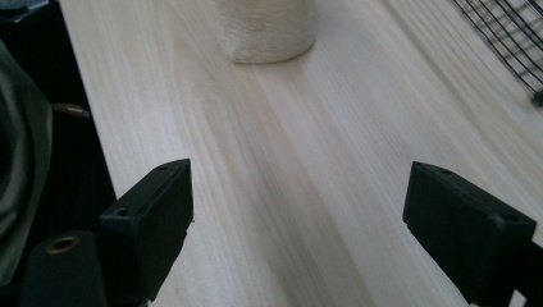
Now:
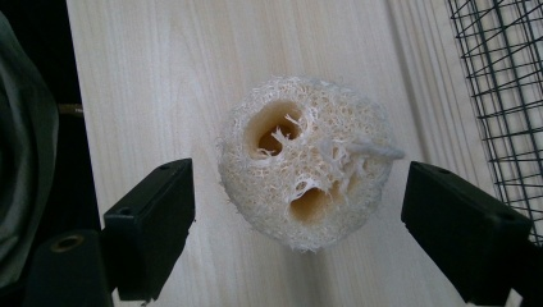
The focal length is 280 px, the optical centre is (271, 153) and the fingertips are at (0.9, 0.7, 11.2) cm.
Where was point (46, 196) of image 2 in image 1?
[44, 177]
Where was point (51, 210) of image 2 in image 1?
[50, 192]
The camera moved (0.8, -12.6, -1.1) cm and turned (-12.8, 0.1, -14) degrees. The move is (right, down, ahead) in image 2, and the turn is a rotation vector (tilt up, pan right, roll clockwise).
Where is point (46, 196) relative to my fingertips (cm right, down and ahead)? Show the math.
In image 1: (44, 177)
Lens distortion: small
With the camera's turn undone = (44, 177) rotated by (12.8, -0.1, 14) degrees = (45, 57)
Disparity in y = 57 - 196 = -139 px
Pixels from centre = 57 - 153 = -96 px
Depth = (focal length × move down - pixels from centre × move ahead) / disparity = (280 × (-12.6) - (-96) × (-1.1)) / (-139) = (-3528 - 105.6) / (-139) = -3633.6 / (-139) = 26.1 cm
Right of the camera ≈ -21.2 cm
Down from the camera ≈ 4.1 cm
From the fingertips = (right, down, depth) - fingertips = (-21.2, 4.1, 26.1) - (0.9, 0.7, 11.2) = (-22.1, 3.4, 14.9) cm
Between the fingers? no
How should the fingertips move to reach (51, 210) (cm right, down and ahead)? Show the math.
In image 1: (50, 192)
Lens distortion: small
With the camera's turn undone = (50, 192) rotated by (12.8, -0.1, 14) degrees = (51, 74)
Disparity in y = 74 - 210 = -136 px
Pixels from centre = 74 - 153 = -79 px
Depth = (focal length × move down - pixels from centre × move ahead) / disparity = (280 × (-12.6) - (-79) × (-1.1)) / (-136) = (-3528 - 86.9) / (-136) = -3614.9 / (-136) = 26.6 cm
Right of the camera ≈ -21.1 cm
Down from the camera ≈ 5.5 cm
From the fingertips = (right, down, depth) - fingertips = (-21.1, 5.5, 26.6) - (0.9, 0.7, 11.2) = (-22.0, 4.8, 15.4) cm
Between the fingers? no
